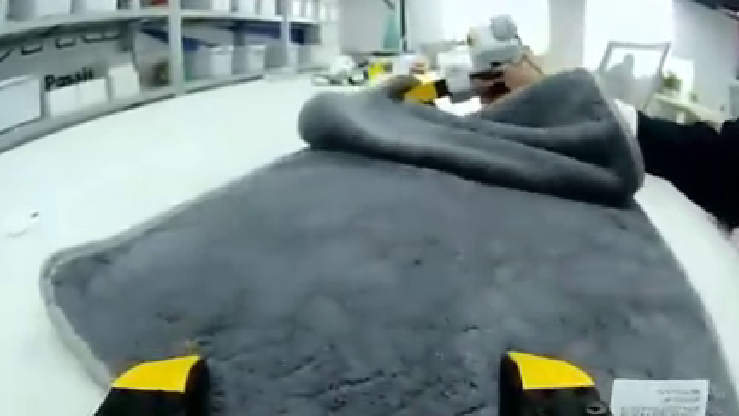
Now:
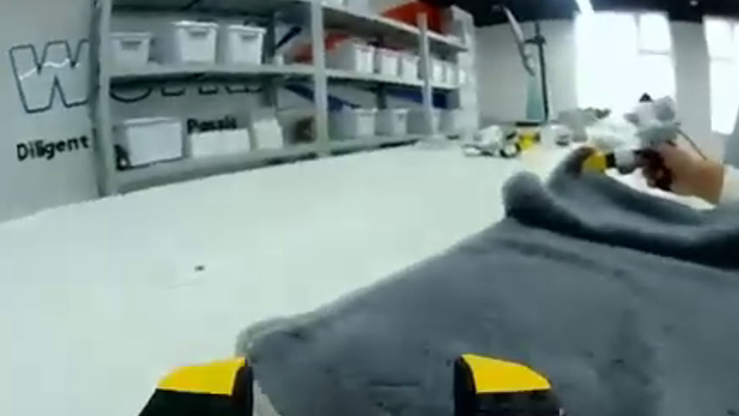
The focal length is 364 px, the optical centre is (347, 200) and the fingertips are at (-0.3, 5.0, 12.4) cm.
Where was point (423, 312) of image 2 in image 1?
[219, 233]
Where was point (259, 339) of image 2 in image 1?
[62, 265]
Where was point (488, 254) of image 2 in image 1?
[284, 178]
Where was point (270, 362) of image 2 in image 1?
[75, 286]
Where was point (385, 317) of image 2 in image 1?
[183, 238]
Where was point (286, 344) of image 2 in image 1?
[90, 269]
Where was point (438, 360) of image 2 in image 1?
[238, 276]
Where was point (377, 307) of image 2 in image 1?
[175, 229]
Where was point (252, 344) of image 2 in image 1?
[55, 270]
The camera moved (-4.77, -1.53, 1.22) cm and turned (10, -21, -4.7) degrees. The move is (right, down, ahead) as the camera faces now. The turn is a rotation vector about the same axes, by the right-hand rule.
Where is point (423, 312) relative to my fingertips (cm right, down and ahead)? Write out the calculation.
Match in image 1: (219, 233)
Lens distortion: too large to triangulate
Estimated depth ≈ 22.2 cm
Right of the camera ≈ 4.9 cm
Down from the camera ≈ 7.2 cm
From the fingertips = (right, down, depth) - fingertips = (4.9, 7.2, 22.2) - (-0.3, 5.0, 12.4) = (5.2, 2.2, 9.8) cm
If I closed now, would that point be between the fingertips? no
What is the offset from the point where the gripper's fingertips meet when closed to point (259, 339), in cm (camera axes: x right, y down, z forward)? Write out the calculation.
Match in image 1: (62, 265)
Lens distortion: too large to triangulate
Estimated depth ≈ 19.2 cm
Right of the camera ≈ -5.0 cm
Down from the camera ≈ 7.9 cm
From the fingertips = (right, down, depth) - fingertips = (-5.0, 7.9, 19.2) - (-0.3, 5.0, 12.4) = (-4.7, 2.9, 6.8) cm
If I closed now, would that point be between the fingertips? no
